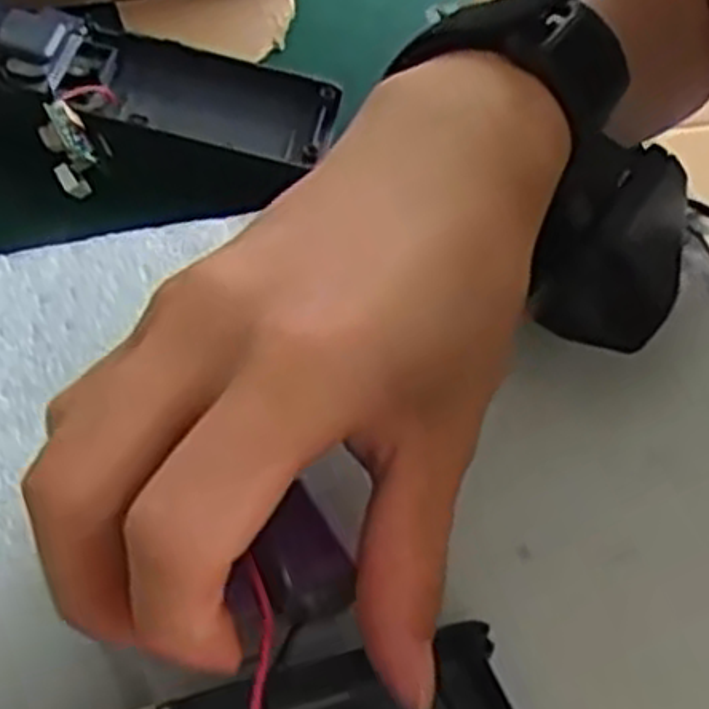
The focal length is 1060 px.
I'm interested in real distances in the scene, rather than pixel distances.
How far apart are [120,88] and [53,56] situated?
0.091ft

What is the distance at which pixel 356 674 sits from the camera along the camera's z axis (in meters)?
0.23

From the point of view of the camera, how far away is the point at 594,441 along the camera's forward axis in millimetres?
279

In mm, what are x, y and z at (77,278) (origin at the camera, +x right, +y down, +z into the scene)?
(-78, -21, 295)

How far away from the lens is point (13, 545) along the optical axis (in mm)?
246

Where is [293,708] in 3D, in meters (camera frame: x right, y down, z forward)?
(-0.013, 0.074, 0.220)

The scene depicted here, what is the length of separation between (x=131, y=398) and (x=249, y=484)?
0.03m

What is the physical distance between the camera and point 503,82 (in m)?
0.25

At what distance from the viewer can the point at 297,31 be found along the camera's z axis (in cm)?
39.4

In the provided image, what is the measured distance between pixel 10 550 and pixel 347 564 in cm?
8.5

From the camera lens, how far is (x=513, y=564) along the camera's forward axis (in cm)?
26.0

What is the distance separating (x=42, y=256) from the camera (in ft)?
0.98

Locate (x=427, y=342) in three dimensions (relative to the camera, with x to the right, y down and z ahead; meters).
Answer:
(0.014, -0.002, 0.204)

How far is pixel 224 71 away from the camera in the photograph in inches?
13.69

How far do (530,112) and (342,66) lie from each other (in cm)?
16.6

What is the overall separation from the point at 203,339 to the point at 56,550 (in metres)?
0.05

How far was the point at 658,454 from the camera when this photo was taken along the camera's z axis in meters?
0.28
